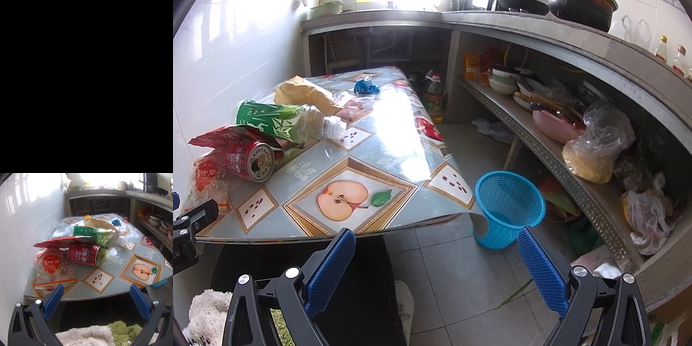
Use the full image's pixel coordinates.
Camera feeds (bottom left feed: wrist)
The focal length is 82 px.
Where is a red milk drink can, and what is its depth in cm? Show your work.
Location: (84, 254)
Edges: (83, 264), (85, 244)
Span in the image = √((85 − 83)² + (264 − 244)²) = 20 px
Actual span ≈ 5.8 cm
Distance from the camera = focal length × actual span ÷ span in the image = 82 × 5.8 ÷ 20 = 23.8 cm
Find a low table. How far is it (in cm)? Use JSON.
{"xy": [129, 258], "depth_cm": 28.1}
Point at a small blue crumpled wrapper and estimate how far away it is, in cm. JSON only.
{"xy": [116, 222], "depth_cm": 45.4}
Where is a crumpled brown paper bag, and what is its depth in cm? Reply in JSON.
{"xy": [101, 222], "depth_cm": 33.4}
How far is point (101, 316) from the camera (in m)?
0.188
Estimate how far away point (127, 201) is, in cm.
107.3
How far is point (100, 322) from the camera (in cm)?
17.5
